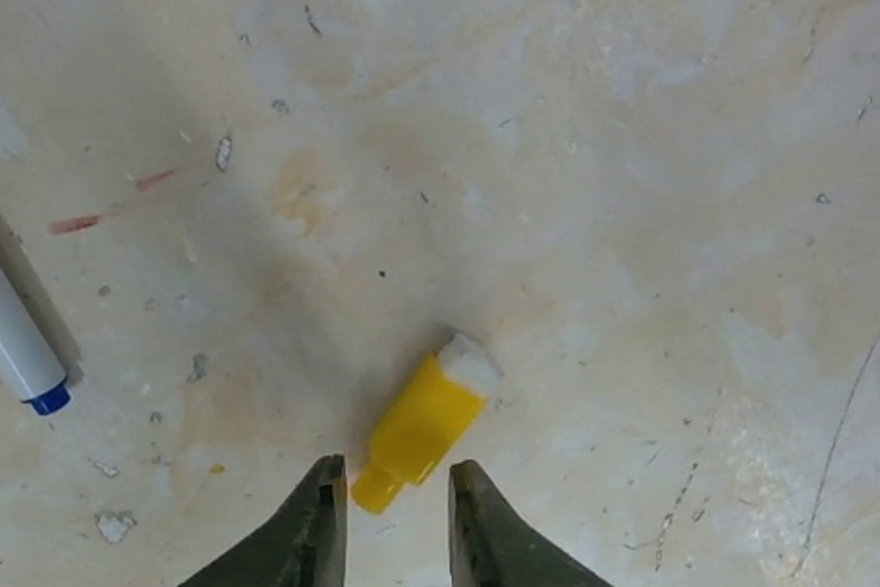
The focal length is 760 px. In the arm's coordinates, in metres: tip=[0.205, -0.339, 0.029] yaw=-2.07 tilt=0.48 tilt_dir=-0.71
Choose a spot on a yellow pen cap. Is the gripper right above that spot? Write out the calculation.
Yellow pen cap: at (425, 425)
Spot straight below the gripper: (397, 465)
Offset right in the picture ≈ 0.006 m
Offset up in the picture ≈ 0.009 m
Picture right, in the arm's axes = (cos(yaw), sin(yaw)) = (cos(-2.07), sin(-2.07)) = (-0.479, -0.878)
Picture up, in the arm's axes = (-sin(yaw), cos(yaw)) = (0.878, -0.479)
Move = offset right × picture right + offset up × picture up = 0.006 × (-0.479, -0.878) + 0.009 × (0.878, -0.479) = (0.005, -0.010) m
Goal = tip + move = (0.205, -0.339) + (0.005, -0.010) = (0.210, -0.349) m
Distance to move = √(0.005² + (-0.010)²) = 0.011 m
Lined up (within 0.02 m)? 0.011 < 0.02, so yes
